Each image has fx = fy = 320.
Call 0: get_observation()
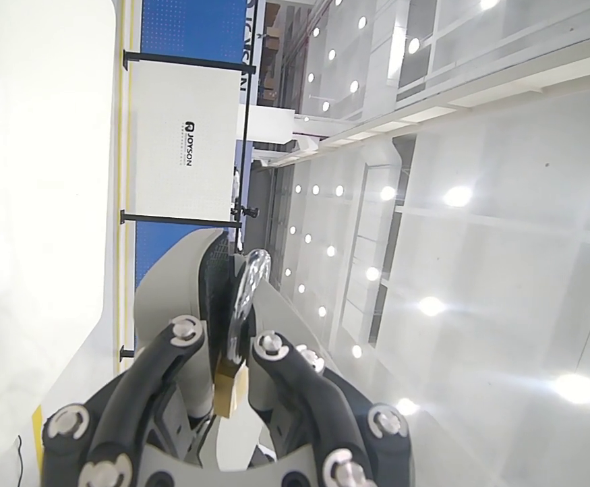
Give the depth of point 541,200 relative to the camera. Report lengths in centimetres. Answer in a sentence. Point 541,200 sits 583 centimeters from the camera.
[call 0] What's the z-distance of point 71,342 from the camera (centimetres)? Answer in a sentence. Point 71,342 lies at roughly 46 centimeters from the camera.
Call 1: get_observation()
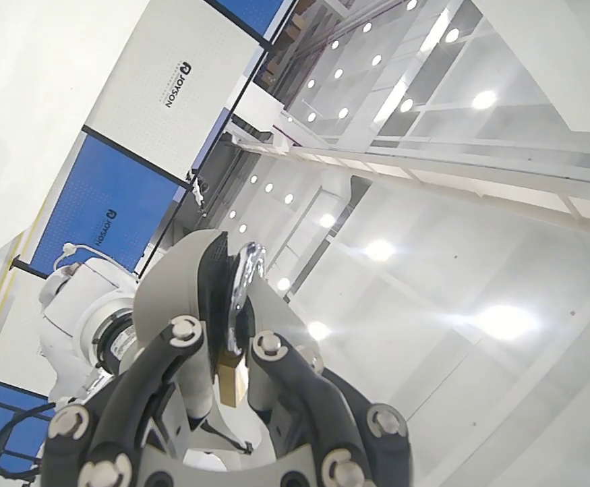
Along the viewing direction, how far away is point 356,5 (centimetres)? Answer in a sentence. The camera is separated from point 356,5 by 1053 centimeters.
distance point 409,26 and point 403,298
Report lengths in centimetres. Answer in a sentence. The vector from point 409,26 to point 403,298 has a length of 693 centimeters.
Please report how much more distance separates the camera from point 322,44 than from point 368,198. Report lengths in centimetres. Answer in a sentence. The distance from the camera to point 322,44 exceeds that to point 368,198 by 317 centimeters.
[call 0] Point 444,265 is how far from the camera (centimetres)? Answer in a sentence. The photo places point 444,265 at a depth of 745 centimeters.
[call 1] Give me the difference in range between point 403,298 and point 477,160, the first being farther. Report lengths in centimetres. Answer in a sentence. The difference in camera distance, point 403,298 minus point 477,160, is 114 centimeters.
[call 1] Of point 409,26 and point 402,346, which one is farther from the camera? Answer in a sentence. Of point 402,346 and point 409,26, the camera is farther from point 409,26.
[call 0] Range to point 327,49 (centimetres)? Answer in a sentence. Point 327,49 lies at roughly 1061 centimeters from the camera.
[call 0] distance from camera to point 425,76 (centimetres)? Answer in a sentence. Measured from the camera, point 425,76 is 752 centimeters away.
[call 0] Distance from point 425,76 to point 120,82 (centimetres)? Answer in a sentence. A straight line from point 120,82 to point 425,76 would be 679 centimeters long.
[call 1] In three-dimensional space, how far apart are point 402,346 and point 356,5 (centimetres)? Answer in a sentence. Point 402,346 and point 356,5 are 1012 centimeters apart.
